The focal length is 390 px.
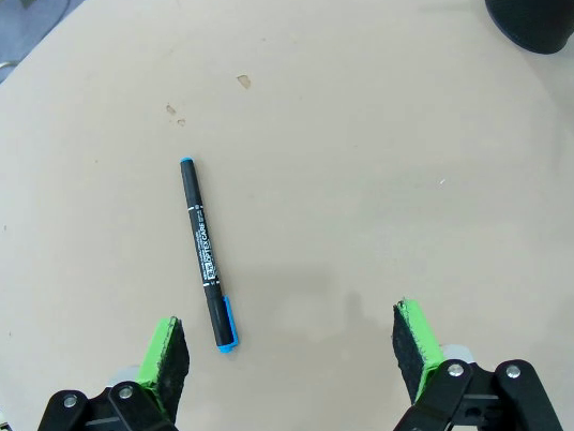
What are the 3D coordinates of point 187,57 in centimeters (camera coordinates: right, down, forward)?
(-7.5, -12.0, 27.2)

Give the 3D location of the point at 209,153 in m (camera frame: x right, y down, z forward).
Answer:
(-0.054, -0.043, 0.263)

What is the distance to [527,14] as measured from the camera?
0.21m

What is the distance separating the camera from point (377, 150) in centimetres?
24.8

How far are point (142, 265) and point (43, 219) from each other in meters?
0.10

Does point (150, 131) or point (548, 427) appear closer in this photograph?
point (548, 427)

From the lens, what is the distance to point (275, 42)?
0.26 metres

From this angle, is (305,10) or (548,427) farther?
(305,10)

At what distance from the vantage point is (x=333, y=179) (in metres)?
0.25

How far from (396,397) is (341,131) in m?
0.18

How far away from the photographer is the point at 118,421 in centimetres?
8.6

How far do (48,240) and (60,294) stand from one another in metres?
0.04

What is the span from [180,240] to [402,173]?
0.510 ft

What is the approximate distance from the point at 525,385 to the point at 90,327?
0.28 m

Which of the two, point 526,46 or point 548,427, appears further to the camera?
point 526,46

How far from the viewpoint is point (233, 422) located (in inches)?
9.58

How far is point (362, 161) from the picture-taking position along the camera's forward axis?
24.9 cm

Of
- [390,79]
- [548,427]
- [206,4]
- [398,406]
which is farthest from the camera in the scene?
[206,4]

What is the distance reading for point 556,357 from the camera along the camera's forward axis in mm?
217

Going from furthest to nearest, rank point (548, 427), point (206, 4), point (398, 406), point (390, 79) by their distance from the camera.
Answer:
point (206, 4), point (390, 79), point (398, 406), point (548, 427)

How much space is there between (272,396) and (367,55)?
0.24 m

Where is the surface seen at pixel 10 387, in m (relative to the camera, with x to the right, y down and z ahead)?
(-0.255, 0.161, 0.270)

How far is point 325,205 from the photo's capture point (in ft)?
0.82
